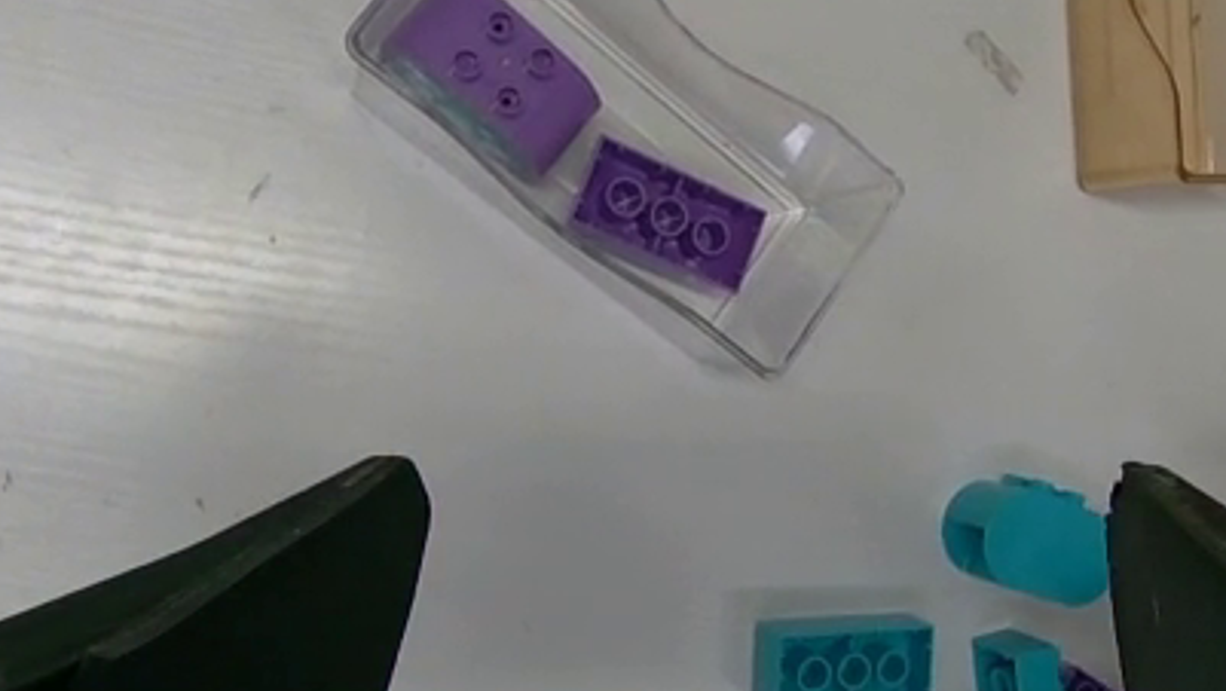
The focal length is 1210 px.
**Question:** Moving from the small teal brick at x=820, y=665 to the purple brick at x=472, y=47, does the horizontal pixel coordinate increase? Format: JSON
**Answer:** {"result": "no"}

**Question:** If you crop this photo from the top edge downward, is the small teal brick at x=820, y=665 the last of the two to be cut away, compared with the purple brick at x=472, y=47? Format: JSON
**Answer:** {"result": "yes"}

**Question:** If we cropped this photo down to only its left half, would the small teal brick at x=820, y=665 still be in it? Format: JSON
**Answer:** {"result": "no"}

**Question:** If this image loads line by line from the bottom up, which of the purple brick at x=472, y=47 or the small teal brick at x=820, y=665 appears on screen first? Format: JSON
**Answer:** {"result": "the small teal brick"}

